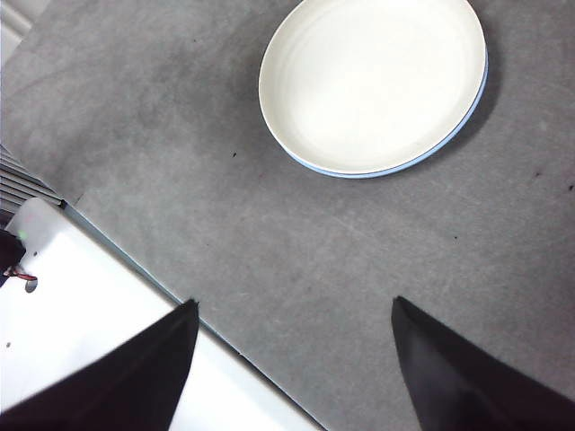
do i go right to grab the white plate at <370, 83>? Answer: yep
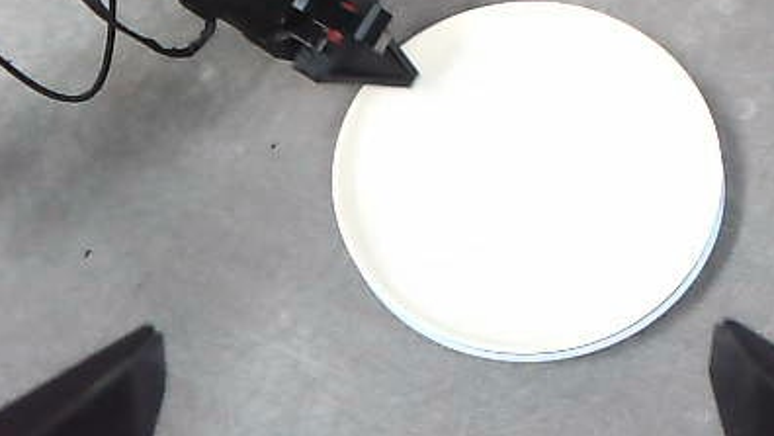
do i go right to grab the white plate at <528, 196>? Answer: yep
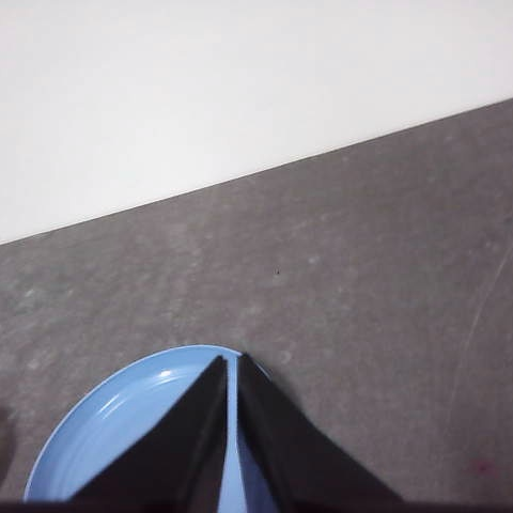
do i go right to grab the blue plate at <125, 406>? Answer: nope
